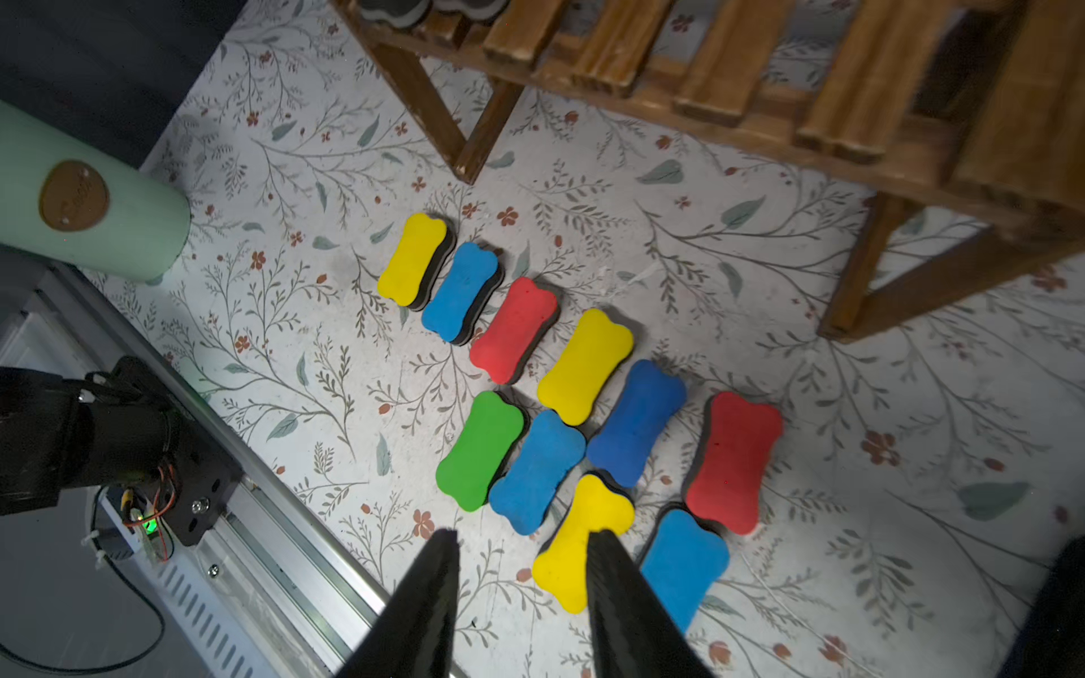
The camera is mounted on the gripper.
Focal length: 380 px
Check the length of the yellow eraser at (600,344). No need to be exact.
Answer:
68 mm.
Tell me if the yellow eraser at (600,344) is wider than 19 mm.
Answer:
Yep.
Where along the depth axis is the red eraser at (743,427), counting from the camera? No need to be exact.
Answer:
222 mm.
